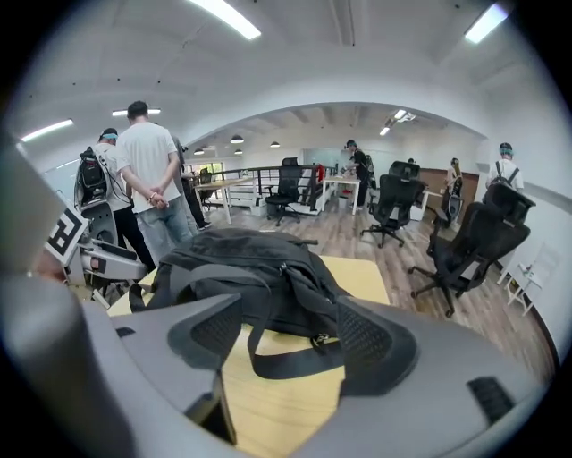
Can you measure the spot at pixel 247,176 to the spot at pixel 321,210, in meters? Return JSON. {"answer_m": 1.98}
For the spot at pixel 240,110 and the spot at pixel 405,283, whose distance to the camera is larger? Return JSON. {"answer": "spot at pixel 240,110"}
How much is the distance from the spot at pixel 213,113 to the spot at pixel 240,110, in meters? Return JSON. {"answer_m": 1.05}
How far is the spot at pixel 405,283 located from the spot at pixel 224,120, in meters? Return JSON. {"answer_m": 4.82}
quick q: the spot at pixel 224,120 under 5 meters from the cam? Return JSON. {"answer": true}
